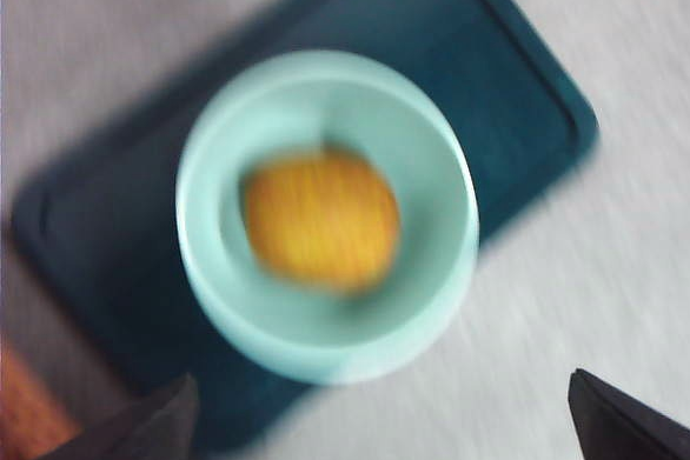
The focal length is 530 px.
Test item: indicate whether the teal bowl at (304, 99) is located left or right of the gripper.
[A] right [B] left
B
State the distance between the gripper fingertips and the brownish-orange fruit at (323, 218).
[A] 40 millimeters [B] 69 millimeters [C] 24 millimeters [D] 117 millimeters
D
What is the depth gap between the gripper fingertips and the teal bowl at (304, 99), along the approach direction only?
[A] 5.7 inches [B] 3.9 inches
A
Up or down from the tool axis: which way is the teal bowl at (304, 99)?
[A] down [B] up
B
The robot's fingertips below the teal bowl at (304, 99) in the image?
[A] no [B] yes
B
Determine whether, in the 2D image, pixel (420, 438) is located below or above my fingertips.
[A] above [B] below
B
